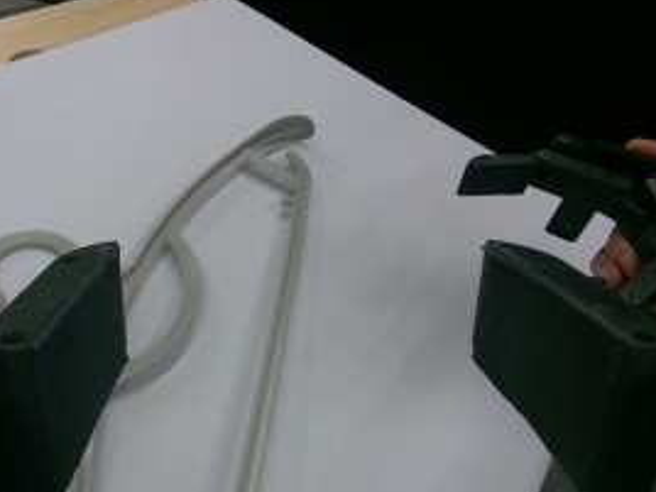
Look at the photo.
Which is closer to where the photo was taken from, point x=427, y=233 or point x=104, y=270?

Point x=104, y=270

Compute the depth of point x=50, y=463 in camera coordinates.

About 6.7 cm

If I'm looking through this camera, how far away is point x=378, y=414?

About 32.1 cm

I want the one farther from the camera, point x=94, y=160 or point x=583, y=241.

Point x=583, y=241

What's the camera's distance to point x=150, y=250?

About 33.5 cm

